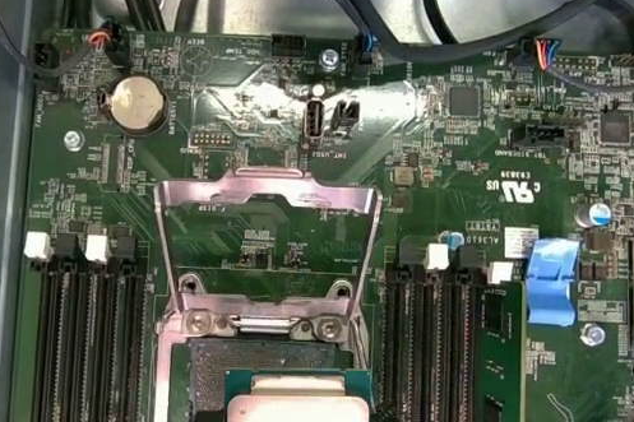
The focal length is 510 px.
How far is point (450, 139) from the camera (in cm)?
19.0
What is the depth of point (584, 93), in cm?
19.2
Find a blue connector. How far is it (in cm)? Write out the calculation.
Location: (549, 274)
Edge pixels: (548, 323), (554, 238)
Size in pixels = √((554 − 548)² + (323 − 238)²) = 85 px
Real size ≈ 3.0 cm
Depth = focal length × real size ÷ size in pixels = 510 × 3.0 ÷ 85 = 18.0 cm
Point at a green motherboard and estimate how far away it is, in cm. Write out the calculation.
Location: (481, 154)
Edge pixels: (26, 269), (627, 282)
Size in pixels = √((627 − 26)² + (282 − 269)²) = 601 px
Real size ≈ 21.7 cm
Depth = focal length × real size ÷ size in pixels = 510 × 21.7 ÷ 601 = 18.4 cm
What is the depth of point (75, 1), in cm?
20.8
